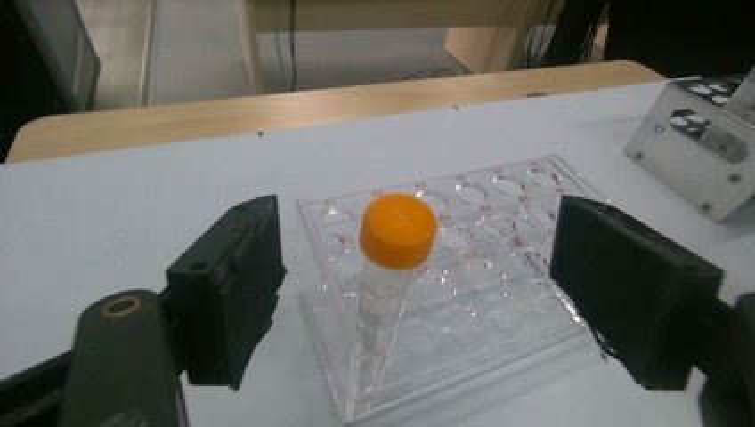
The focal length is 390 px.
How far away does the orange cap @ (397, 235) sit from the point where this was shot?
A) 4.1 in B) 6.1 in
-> A) 4.1 in
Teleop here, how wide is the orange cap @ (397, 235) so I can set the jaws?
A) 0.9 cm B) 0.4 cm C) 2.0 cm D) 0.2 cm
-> C) 2.0 cm
